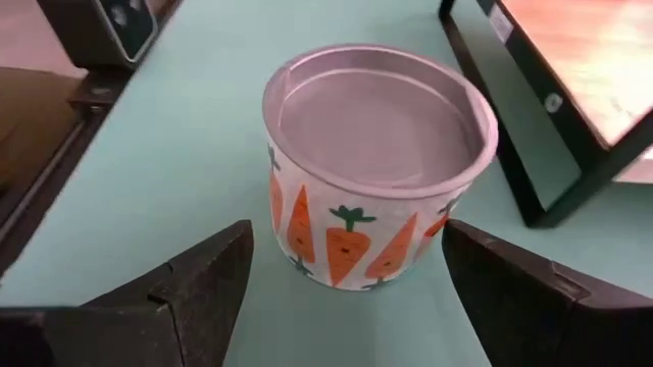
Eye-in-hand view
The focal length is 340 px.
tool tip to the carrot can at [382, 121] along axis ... 7 millimeters
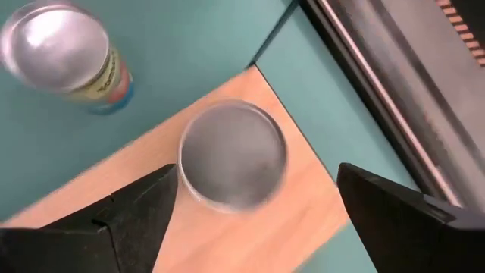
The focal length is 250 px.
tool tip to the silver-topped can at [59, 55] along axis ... 83 millimeters
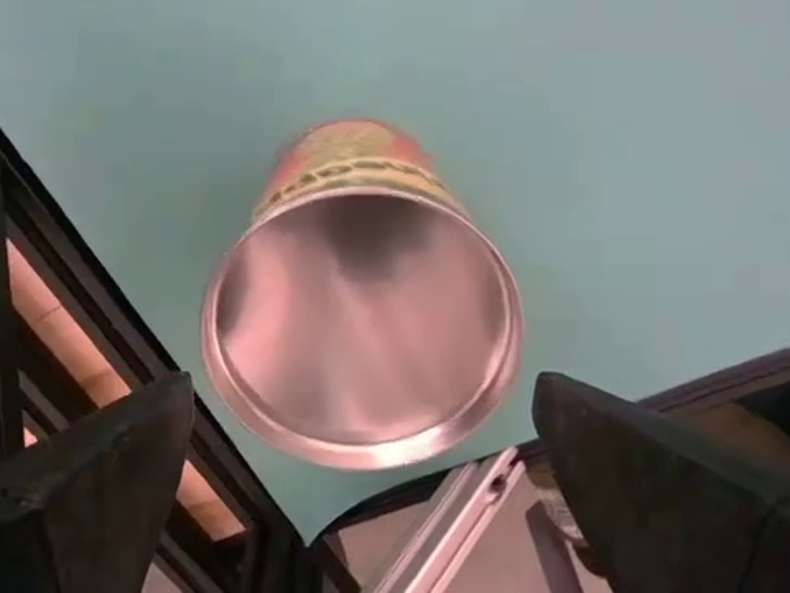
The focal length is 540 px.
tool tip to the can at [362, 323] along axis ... 15 millimeters
